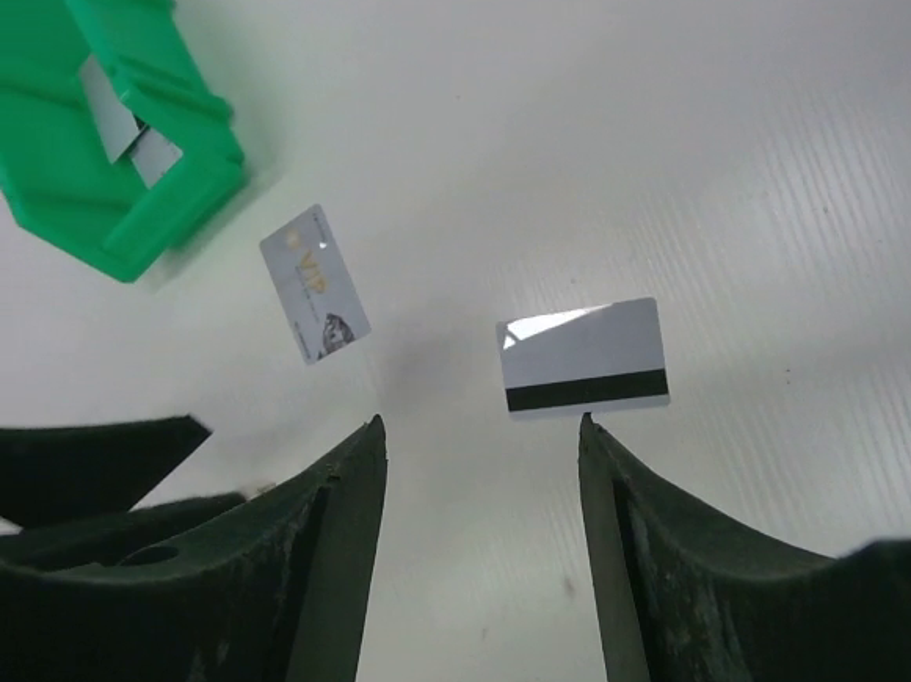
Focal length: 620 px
Question: Does the right half of the photo contain more or less of the silver-grey credit card at 304,262 than the left half?
Answer: Less

Question: Turning the photo upside down by spinning it 180 degrees, on which side would the silver-grey credit card at 304,262 appear, left or right?
Answer: Right

